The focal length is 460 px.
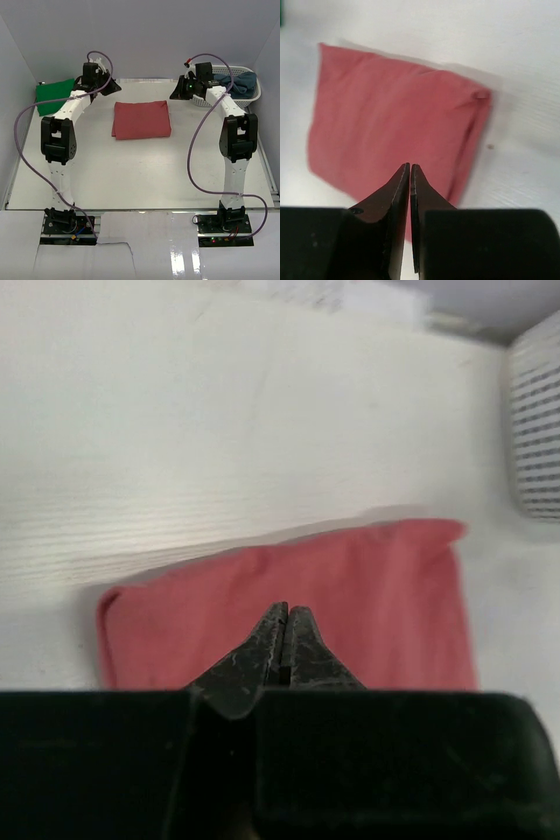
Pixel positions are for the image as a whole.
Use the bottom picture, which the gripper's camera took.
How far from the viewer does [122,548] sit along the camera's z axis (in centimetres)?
25.3

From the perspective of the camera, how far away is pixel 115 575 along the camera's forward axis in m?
0.251

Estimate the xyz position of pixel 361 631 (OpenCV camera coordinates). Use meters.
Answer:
(0.057, 0.049, 0.312)

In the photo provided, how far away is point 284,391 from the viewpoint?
0.310 m

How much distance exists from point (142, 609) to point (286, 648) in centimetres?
15.1

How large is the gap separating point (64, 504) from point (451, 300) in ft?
1.245

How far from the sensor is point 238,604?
27.0 cm

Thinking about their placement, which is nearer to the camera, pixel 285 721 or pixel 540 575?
pixel 285 721

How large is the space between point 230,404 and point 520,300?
32.2 cm

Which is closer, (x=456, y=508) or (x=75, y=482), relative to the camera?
(x=75, y=482)

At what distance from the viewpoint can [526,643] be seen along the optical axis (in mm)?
473

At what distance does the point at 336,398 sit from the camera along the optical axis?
0.335 m

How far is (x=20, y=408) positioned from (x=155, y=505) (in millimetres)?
78

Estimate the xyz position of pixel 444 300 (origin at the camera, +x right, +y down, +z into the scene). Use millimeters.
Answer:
(151, -237, 408)

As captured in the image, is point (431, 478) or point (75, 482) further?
point (431, 478)

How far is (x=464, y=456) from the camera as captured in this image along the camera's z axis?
1.368 ft

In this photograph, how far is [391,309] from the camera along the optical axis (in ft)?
1.241

